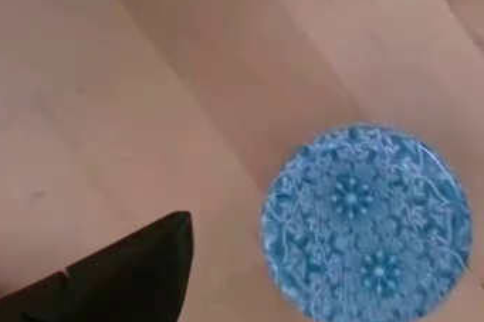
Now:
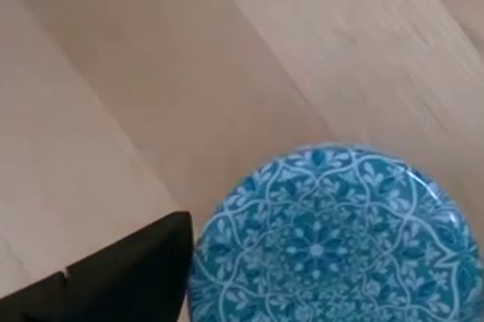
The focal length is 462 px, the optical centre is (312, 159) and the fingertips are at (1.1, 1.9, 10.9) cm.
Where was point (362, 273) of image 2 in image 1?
[383, 214]
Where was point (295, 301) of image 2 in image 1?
[336, 234]
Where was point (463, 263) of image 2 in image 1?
[455, 209]
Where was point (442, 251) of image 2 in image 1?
[440, 200]
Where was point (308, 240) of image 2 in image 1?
[346, 191]
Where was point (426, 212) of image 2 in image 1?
[430, 172]
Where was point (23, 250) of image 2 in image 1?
[129, 206]
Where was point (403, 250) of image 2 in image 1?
[413, 199]
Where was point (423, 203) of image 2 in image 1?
[428, 166]
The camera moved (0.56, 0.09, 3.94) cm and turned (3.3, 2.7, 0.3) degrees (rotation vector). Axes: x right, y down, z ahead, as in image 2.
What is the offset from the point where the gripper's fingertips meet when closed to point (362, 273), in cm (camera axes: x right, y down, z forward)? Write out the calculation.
Same point in image 1: (383, 214)
Lens distortion: small
With the camera's turn undone = (383, 214) rotated by (-3.3, -2.7, -0.3) degrees = (362, 240)
Shift in y = 240 − 273 = -33 px
Pixels from centre = 240 − 159 = 81 px
Depth = (focal length × move down − pixels from centre × move ahead) / shift = (462 × 0.09 − 81 × 3.94) / (-33) = (41.58 − 319.14) / (-33) = -277.56 / (-33) = 8.4 cm
Right of the camera = (x − centre x) × depth / focal length = (362 − 312) × 8.4 / 462 = 0.9 cm
Down from the camera = (y − centre y) × depth / focal length = (273 − 159) × 8.4 / 462 = 2.1 cm
From the fingertips = (right, down, depth) − fingertips = (0.9, 2.1, 8.4) − (1.1, 1.9, 10.9) = (-0.2, 0.2, -2.5) cm
Between the fingers? yes
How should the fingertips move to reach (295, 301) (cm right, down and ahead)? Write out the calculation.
Same point in image 1: (336, 234)
Lens distortion: small
With the camera's turn undone = (336, 234) rotated by (-3.3, -2.7, -0.3) degrees = (315, 261)
Shift in y = 261 − 301 = -40 px
Pixels from centre = 261 − 159 = 102 px
Depth = (focal length × move down − pixels from centre × move ahead) / shift = (462 × 0.09 − 102 × 3.94) / (-40) = (41.58 − 401.88) / (-40) = -360.3 / (-40) = 9.0 cm
Right of the camera = (x − centre x) × depth / focal length = (295 − 312) × 9.0 / 462 = -0.3 cm
Down from the camera = (y − centre y) × depth / focal length = (301 − 159) × 9.0 / 462 = 2.8 cm
From the fingertips = (right, down, depth) − fingertips = (-0.3, 2.8, 9.0) − (1.1, 1.9, 10.9) = (-1.4, 0.9, -1.9) cm
Between the fingers? yes
